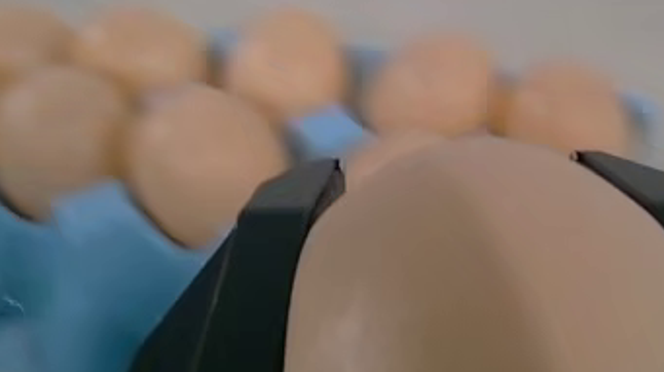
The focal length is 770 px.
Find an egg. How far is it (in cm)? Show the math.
Position in the image: (201, 148)
Edge pixels: (146, 209), (251, 105)
Span in pixels = √((251 − 146)² + (209 − 105)²) = 148 px
True span ≈ 4.0 cm
Distance from the camera = focal length × true span ÷ span in pixels = 770 × 4.0 ÷ 148 = 20.8 cm
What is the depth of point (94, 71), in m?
0.234
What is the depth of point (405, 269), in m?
0.064
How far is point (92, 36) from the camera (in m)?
0.253
